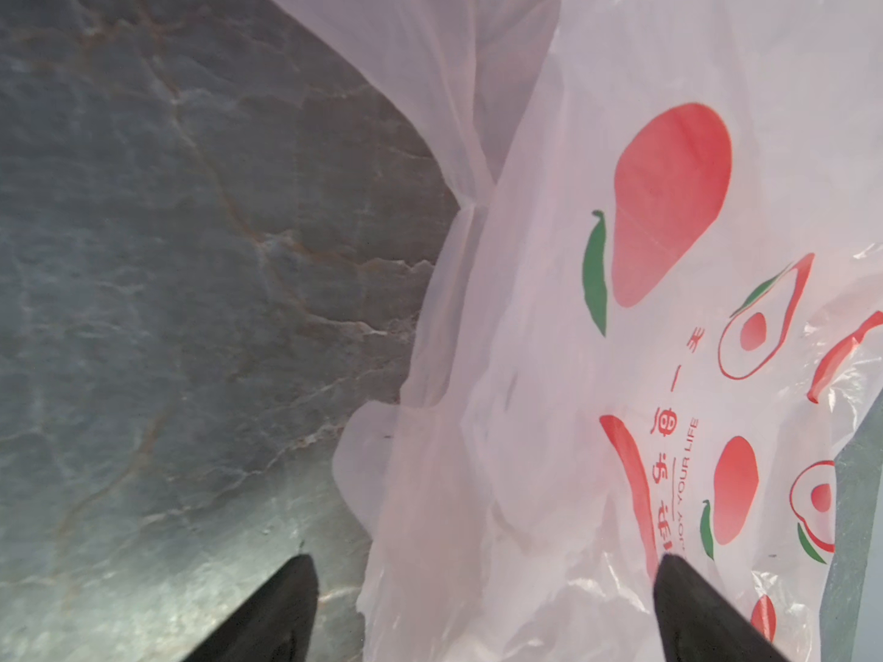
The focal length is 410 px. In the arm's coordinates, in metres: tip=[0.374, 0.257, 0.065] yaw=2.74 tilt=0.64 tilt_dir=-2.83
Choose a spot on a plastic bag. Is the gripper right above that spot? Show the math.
Plastic bag: at (683, 294)
Spot straight below the gripper: (404, 496)
Offset right in the picture: about 0.131 m
Offset up in the picture: about 0.067 m
Picture right, in the arm's axes = (cos(yaw), sin(yaw)) = (cos(2.74), sin(2.74)) = (-0.920, 0.391)
Picture up, in the arm's axes = (-sin(yaw), cos(yaw)) = (-0.391, -0.920)
Move = offset right * picture right + offset up * picture up = 0.131 * (-0.920, 0.391) + 0.067 * (-0.391, -0.920) = (-0.147, -0.010) m
Target = tip + move = (0.374, 0.257) + (-0.147, -0.010) = (0.227, 0.247) m
Distance to move = sqrt((-0.147)^2 + (-0.010)^2) = 0.147 m
Lined up (within 0.02 m)? 0.147 >= 0.02, so no
